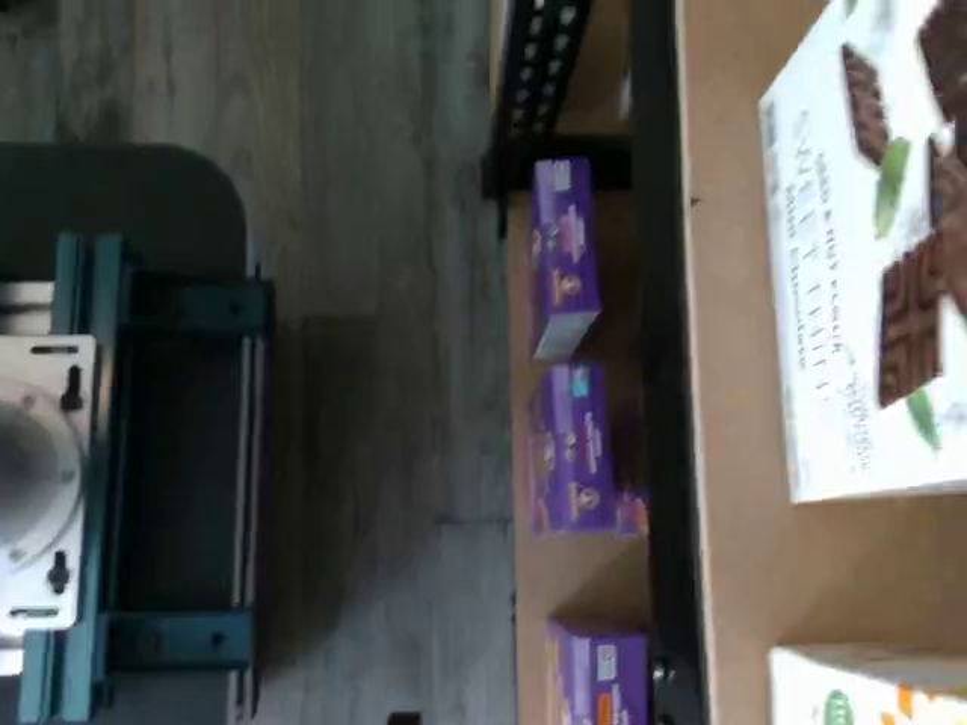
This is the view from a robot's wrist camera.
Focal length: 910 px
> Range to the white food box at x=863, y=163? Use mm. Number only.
249
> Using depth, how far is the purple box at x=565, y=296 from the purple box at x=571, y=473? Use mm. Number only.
153
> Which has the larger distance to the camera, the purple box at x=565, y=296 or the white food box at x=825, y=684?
purple box
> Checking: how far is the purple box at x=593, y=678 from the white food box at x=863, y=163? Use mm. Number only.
559
